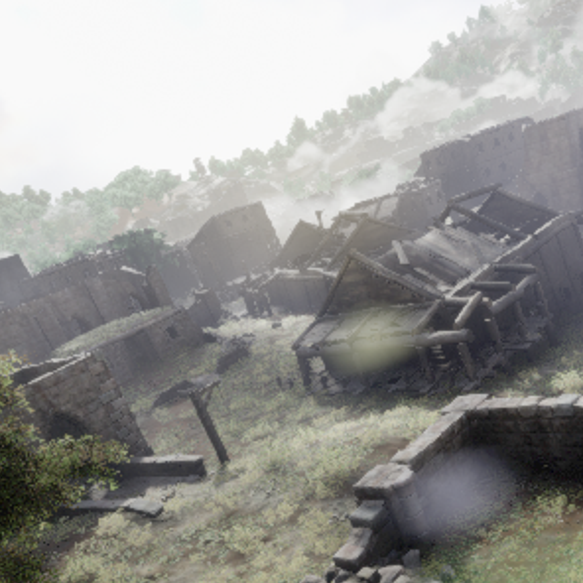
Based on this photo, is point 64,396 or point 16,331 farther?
point 16,331

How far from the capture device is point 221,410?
35698 mm

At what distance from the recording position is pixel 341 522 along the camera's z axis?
1831 cm

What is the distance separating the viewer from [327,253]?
57.4 m

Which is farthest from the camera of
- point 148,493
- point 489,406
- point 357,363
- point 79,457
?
point 357,363

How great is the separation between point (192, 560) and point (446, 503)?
7.92 metres

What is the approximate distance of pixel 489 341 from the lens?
3035 centimetres

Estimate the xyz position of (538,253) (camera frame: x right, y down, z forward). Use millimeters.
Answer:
(14146, -2212, 35148)

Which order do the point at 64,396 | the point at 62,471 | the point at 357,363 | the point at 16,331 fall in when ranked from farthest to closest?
the point at 16,331 > the point at 357,363 > the point at 64,396 > the point at 62,471

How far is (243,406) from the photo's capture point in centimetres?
3561

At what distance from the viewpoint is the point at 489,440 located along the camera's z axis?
19.3m

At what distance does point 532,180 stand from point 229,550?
166 ft

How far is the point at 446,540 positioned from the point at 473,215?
25.1 meters

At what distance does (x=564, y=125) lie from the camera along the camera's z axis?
55575 mm

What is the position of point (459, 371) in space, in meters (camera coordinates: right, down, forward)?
(7.96, 3.76, 28.85)

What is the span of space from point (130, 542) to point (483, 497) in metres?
11.3

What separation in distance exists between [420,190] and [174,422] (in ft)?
132

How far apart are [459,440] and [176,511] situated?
994 cm

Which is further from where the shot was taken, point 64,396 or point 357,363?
point 357,363

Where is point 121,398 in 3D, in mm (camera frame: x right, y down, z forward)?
(-7194, 4836, 28671)

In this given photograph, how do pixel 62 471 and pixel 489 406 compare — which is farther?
pixel 489 406

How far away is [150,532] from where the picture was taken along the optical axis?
818 inches

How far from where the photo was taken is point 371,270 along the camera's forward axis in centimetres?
3193
